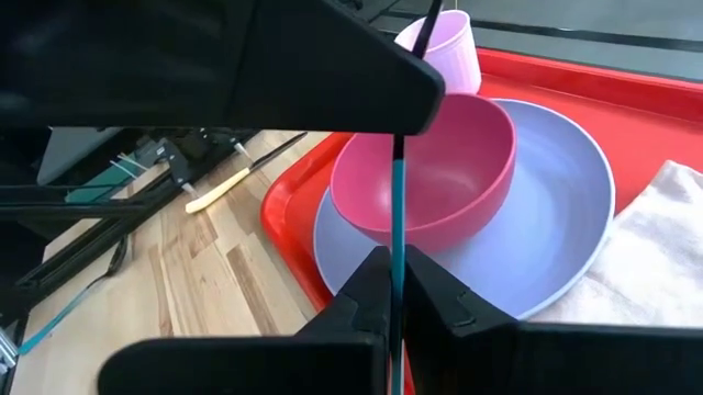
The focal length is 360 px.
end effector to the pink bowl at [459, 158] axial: 216 millimetres
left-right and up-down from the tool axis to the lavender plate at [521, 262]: 114 millimetres right, 85 millimetres down
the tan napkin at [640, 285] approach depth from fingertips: 98 millimetres
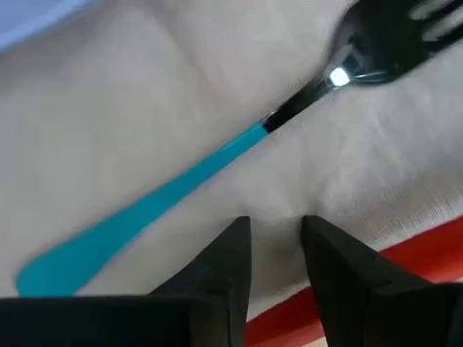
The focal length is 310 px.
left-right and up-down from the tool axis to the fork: 25 millimetres right, 59 millimetres up
